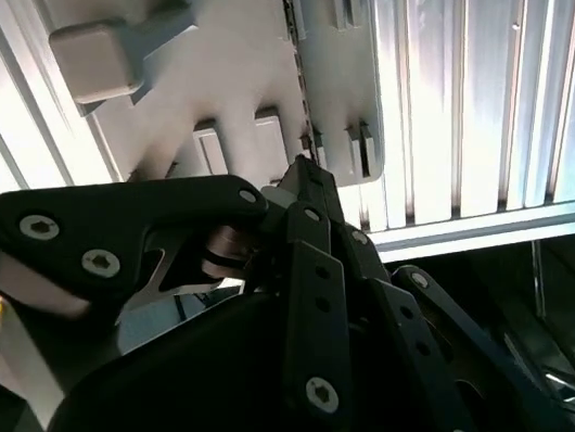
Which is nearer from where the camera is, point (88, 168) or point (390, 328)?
point (390, 328)

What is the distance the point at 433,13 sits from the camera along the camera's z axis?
0.957ft

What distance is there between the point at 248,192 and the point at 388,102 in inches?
9.28

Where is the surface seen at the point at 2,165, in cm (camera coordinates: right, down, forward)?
(-23.4, -4.1, 34.5)

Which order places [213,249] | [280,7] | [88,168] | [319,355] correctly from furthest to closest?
[88,168] > [280,7] > [213,249] > [319,355]

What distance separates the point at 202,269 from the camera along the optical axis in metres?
0.113

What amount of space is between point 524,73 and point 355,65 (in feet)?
0.412

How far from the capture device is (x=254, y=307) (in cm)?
8.7

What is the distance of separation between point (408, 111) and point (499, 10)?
88 mm

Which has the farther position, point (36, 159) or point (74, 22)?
point (36, 159)

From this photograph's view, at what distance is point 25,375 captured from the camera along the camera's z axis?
0.072 meters

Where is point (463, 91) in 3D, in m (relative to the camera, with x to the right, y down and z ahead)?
(0.131, -0.093, 0.320)

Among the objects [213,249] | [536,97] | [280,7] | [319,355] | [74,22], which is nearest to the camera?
[319,355]

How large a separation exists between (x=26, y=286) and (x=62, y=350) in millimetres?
12

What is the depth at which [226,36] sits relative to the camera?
0.956 feet

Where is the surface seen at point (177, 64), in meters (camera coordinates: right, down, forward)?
(-0.078, -0.107, 0.300)

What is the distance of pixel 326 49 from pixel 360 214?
0.144 m

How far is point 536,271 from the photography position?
4.147 feet

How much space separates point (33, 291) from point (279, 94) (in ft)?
0.870

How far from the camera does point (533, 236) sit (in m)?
0.388

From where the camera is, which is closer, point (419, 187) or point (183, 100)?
point (183, 100)

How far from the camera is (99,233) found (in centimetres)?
8.0

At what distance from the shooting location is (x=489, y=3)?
0.289 meters
